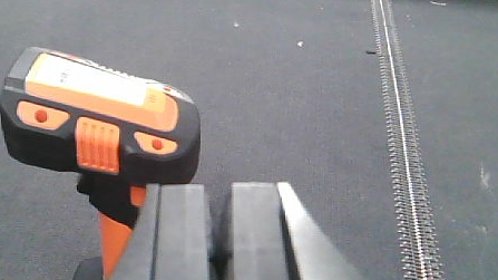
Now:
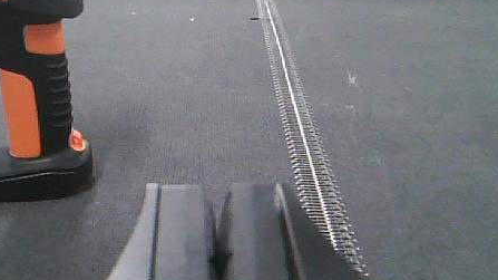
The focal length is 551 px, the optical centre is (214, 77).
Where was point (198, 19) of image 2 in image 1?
[307, 44]
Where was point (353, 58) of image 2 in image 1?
[487, 140]
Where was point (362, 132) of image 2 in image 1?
[496, 279]
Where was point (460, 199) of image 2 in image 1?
out of view
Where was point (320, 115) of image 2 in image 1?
[445, 239]
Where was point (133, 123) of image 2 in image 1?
hidden
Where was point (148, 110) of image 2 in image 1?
hidden
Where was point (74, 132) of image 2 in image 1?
hidden
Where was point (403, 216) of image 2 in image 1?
out of view
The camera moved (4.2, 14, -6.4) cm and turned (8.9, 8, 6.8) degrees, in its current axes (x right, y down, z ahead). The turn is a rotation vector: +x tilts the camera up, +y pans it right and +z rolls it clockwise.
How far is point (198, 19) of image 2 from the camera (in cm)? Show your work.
Match in image 1: (307, 44)
Lens distortion: small
With the camera's turn undone = (307, 44) rotated by (-8.9, -8, -6.8) degrees = (230, 123)
Disparity in y = 123 - 19 = 104 px
Pixels from centre = 123 - 77 = 46 px
Depth = (focal length * move down - pixels from centre * move ahead) / disparity = (551 * 14 - 46 * (-6.4)) / 104 = (7714 - (-294.4)) / 104 = 8008.4 / 104 = 77.0 cm
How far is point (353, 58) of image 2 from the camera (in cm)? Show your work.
Match in image 1: (487, 140)
Lens distortion: small
With the camera's turn undone = (487, 140) rotated by (-8.9, -8, -6.8) degrees = (412, 195)
Disparity in y = 195 - 58 = 137 px
Pixels from centre = 195 - 77 = 118 px
Depth = (focal length * move down - pixels from centre * move ahead) / disparity = (551 * 14 - 118 * (-6.4)) / 137 = (7714 - (-755.2)) / 137 = 8469.2 / 137 = 61.8 cm
